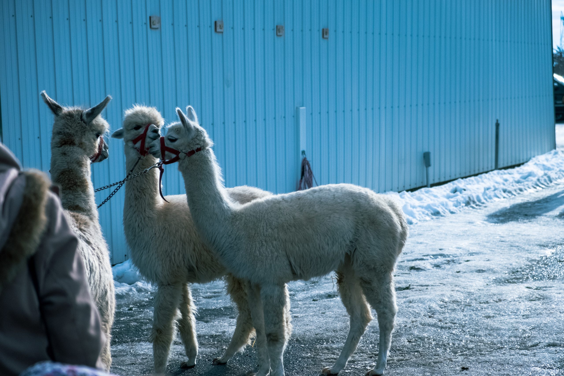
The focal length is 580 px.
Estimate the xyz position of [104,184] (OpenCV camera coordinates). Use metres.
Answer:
(-2.01, -0.04, 6.57)

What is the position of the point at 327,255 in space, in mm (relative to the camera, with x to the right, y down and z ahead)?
(300, 445, 3826)

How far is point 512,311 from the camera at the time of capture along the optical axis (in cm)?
506

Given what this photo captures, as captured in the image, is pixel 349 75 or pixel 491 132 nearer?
pixel 349 75

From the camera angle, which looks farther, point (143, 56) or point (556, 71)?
point (556, 71)

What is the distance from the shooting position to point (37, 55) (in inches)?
235

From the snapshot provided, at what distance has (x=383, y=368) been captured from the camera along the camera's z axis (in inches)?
153

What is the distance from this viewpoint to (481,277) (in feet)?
20.2

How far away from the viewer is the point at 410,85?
1108 cm

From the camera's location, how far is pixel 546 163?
14375 mm

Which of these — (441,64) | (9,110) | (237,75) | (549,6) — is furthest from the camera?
(549,6)

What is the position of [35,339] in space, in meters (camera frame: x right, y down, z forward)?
(-0.62, 0.38, 1.45)

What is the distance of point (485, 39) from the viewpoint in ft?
43.4

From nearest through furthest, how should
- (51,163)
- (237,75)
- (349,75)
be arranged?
1. (51,163)
2. (237,75)
3. (349,75)

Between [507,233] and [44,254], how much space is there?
758 centimetres

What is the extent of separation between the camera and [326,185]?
13.3 feet

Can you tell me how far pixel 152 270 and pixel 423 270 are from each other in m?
3.54

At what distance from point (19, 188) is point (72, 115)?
2.52 metres

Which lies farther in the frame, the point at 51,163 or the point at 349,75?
the point at 349,75

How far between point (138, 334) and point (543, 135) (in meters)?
14.4

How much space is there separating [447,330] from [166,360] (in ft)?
7.39

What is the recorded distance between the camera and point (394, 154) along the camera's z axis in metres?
10.9

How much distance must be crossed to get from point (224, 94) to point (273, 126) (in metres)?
1.07
